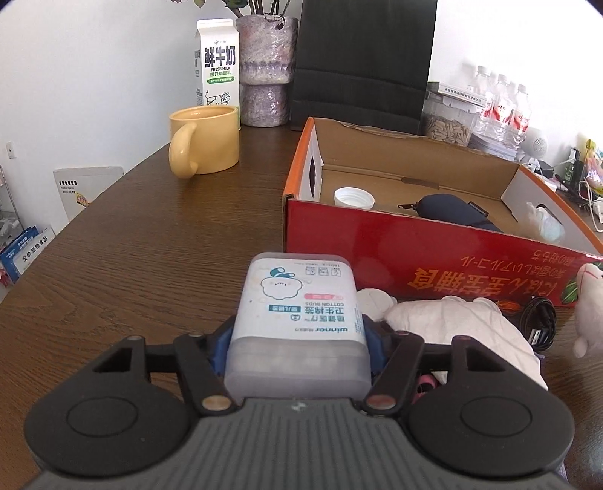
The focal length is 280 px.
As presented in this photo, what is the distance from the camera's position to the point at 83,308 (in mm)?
165

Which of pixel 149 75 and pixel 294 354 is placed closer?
pixel 294 354

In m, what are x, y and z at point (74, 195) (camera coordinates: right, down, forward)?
(-0.881, -0.223, 0.826)

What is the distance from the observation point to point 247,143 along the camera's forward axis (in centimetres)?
44.8

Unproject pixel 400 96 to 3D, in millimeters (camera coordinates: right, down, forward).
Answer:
(191, -296, 454)

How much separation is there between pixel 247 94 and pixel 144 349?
550mm

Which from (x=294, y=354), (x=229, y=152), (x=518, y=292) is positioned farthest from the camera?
(x=229, y=152)

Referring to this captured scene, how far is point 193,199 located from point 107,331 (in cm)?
17.8

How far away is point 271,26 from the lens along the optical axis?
0.392 meters

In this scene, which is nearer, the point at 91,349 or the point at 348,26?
the point at 91,349

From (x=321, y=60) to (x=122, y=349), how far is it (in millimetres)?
541

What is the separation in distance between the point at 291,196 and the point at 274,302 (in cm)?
6.3

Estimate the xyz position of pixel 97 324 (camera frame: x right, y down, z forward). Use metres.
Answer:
(-0.144, 0.052, 0.158)

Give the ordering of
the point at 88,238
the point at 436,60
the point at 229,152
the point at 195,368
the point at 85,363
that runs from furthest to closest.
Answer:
the point at 436,60 → the point at 229,152 → the point at 88,238 → the point at 85,363 → the point at 195,368

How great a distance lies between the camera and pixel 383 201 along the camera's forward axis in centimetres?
31.1

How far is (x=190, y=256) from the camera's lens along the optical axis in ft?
0.720

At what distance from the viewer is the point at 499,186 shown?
34.3 centimetres

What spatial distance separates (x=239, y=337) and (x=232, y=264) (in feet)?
0.367

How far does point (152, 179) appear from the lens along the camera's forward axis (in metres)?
0.330

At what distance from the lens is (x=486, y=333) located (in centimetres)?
13.4

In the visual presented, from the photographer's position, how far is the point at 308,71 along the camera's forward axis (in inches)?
17.89

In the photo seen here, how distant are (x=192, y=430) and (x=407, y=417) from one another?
0.048m
